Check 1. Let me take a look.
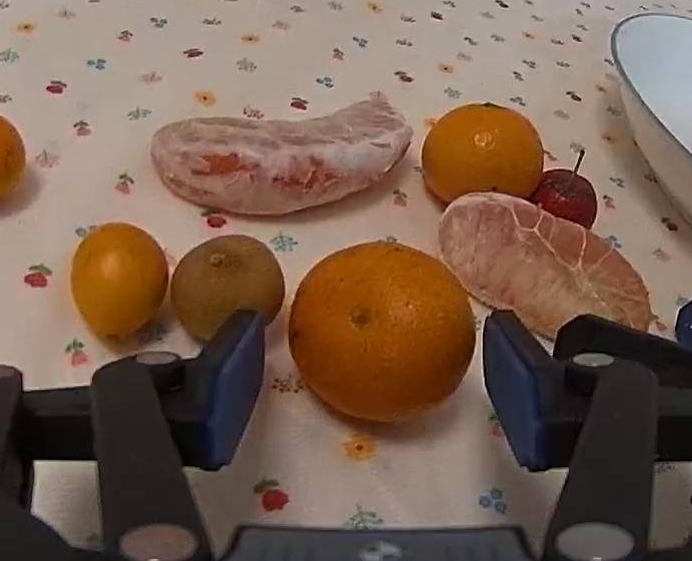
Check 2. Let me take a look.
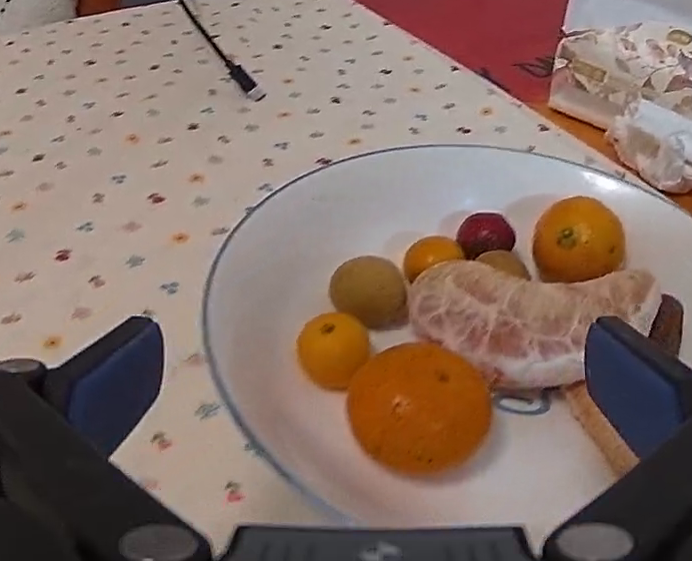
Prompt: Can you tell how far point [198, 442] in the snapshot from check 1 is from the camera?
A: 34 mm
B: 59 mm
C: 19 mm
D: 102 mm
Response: D

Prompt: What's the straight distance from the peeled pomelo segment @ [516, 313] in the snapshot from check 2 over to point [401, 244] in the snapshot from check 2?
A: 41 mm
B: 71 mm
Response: B

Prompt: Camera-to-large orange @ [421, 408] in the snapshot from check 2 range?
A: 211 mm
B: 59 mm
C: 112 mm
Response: A

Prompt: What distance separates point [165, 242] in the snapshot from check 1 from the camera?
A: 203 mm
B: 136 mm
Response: A

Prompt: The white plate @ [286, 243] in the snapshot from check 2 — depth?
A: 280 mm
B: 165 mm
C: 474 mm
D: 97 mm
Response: A

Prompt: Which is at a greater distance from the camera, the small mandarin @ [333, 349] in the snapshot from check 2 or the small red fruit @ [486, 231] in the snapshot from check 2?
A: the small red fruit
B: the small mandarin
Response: A

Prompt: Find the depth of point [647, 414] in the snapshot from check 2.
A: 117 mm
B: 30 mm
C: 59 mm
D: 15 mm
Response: A

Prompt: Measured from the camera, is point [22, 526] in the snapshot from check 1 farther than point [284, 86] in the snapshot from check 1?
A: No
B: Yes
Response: A

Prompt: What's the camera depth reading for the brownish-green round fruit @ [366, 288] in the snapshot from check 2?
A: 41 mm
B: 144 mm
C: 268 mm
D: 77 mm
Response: C

